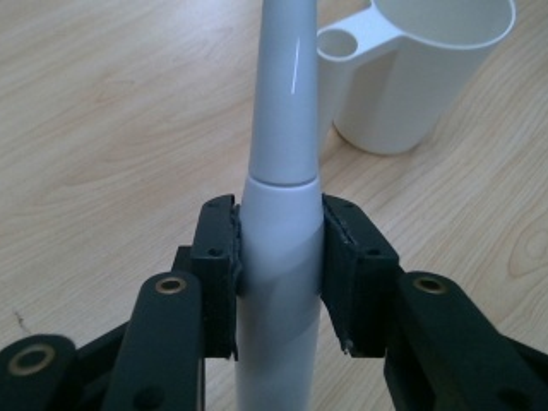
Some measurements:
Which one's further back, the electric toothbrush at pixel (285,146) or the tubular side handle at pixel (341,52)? the tubular side handle
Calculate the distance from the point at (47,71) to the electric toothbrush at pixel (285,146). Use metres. 0.282 m
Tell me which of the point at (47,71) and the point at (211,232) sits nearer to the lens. the point at (211,232)
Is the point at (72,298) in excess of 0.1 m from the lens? yes
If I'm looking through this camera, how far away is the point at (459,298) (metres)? 0.070 m
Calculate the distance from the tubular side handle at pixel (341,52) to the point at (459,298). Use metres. 0.145 m
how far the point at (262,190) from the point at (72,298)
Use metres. 0.172 m
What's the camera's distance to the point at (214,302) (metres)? 0.076 m
